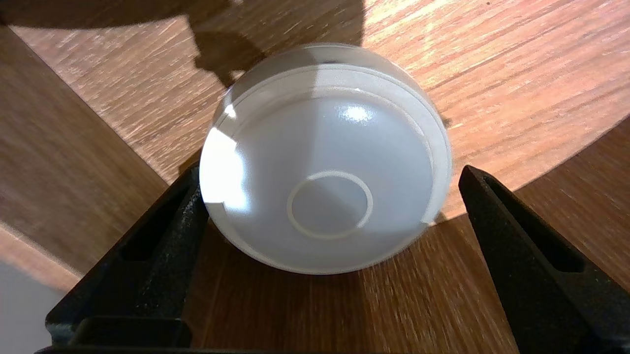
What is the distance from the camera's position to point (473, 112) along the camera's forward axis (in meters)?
0.148

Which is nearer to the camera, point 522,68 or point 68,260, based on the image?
point 68,260

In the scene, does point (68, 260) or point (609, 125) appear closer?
point (68, 260)

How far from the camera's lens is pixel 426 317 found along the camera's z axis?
147 mm

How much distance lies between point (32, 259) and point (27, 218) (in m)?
0.013

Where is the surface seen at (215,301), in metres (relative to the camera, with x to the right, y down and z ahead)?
(-0.049, 0.061, 0.158)

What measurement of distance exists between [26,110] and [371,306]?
163mm

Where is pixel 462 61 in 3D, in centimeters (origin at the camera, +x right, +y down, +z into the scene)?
(6.2, -5.0, 13.5)

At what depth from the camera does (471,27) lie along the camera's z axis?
127mm

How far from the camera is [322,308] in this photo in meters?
0.158

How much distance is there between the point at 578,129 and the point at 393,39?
10.5 centimetres

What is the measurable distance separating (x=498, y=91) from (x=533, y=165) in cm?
5.0

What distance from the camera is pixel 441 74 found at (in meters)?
0.138

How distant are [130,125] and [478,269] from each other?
0.585 ft

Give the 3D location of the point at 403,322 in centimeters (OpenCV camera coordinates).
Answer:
(4.1, 6.7, 14.8)

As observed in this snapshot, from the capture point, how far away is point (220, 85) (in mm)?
136

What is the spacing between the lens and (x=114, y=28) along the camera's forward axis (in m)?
0.122

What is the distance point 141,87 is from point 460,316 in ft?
0.563

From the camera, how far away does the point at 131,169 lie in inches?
5.73

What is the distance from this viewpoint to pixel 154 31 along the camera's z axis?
12.3 centimetres
